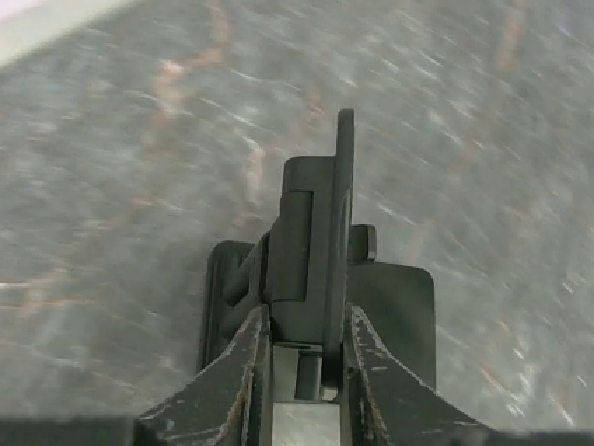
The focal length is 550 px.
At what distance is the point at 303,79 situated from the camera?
327mm

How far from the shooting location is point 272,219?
282 millimetres

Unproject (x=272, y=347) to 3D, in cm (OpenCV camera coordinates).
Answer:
(-0.6, 3.0, 13.3)

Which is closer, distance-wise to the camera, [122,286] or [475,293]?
[122,286]

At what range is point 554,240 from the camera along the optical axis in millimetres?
335

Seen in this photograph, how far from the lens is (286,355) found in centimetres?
13.1

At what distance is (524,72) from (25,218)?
0.34m

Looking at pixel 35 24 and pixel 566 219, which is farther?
pixel 566 219

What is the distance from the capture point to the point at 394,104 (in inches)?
13.43

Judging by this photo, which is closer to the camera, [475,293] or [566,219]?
[475,293]

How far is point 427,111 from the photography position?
13.65 inches

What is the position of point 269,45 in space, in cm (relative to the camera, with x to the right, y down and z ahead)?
(-1.6, -10.4, 33.0)

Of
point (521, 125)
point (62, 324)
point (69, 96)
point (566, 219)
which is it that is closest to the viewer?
point (62, 324)

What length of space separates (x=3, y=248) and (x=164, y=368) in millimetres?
85

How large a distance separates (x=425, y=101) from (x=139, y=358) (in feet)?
0.76

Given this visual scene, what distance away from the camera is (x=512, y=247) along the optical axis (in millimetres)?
323

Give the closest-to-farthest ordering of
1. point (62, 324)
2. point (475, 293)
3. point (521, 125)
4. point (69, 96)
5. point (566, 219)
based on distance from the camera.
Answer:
1. point (62, 324)
2. point (69, 96)
3. point (475, 293)
4. point (566, 219)
5. point (521, 125)

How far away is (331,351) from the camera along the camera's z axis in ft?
0.40

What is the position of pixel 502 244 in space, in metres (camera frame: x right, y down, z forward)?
(0.122, 0.013, 0.321)

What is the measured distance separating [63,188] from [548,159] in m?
0.30

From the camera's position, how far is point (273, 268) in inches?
5.19

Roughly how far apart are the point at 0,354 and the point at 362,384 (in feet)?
0.58

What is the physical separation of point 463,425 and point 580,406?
26.7 centimetres
